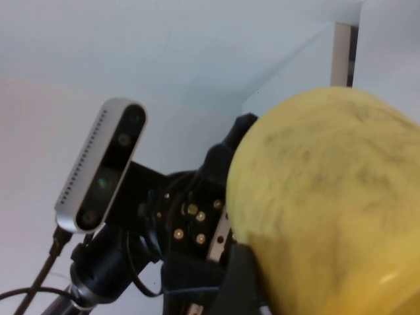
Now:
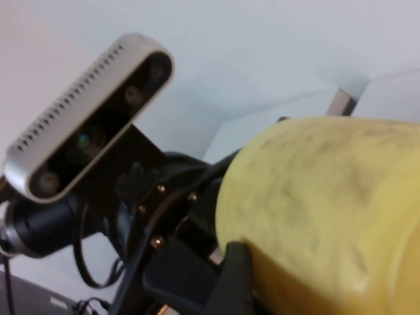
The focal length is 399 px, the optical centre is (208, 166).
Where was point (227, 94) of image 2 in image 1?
[234, 75]
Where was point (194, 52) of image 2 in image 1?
[186, 51]
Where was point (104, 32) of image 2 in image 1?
[100, 70]
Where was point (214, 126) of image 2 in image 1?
[238, 108]
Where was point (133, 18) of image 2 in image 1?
[119, 46]
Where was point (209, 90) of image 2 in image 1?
[217, 79]
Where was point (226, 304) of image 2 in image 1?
on the gripper
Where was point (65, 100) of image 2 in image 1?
moved
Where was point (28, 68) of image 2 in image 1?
[52, 131]
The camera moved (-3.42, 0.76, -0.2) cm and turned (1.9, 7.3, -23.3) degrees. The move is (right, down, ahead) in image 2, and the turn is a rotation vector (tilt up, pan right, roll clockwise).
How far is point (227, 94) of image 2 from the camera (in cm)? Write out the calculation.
Match in image 1: (234, 75)
Lens distortion: small
With the camera's turn undone = (234, 75) rotated by (-1.9, -7.3, 23.3) degrees = (215, 96)
Disparity in x = 215 - 227 = -12 px
Pixels from centre = 215 - 208 = 7 px
Depth = (focal length · move right - pixels from centre · move ahead) / disparity = (399 · (-3.42) - 7 · (-0.2)) / (-12) = (-1364.58 - (-1.4)) / (-12) = -1363.18 / (-12) = 113.6 cm
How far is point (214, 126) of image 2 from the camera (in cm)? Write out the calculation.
Match in image 1: (238, 108)
Lens distortion: small
With the camera's turn undone = (238, 108) rotated by (-1.9, -7.3, 23.3) degrees = (206, 128)
Disparity in x = 206 - 214 = -8 px, too small to triangulate
Depth ≈ 149.4 cm
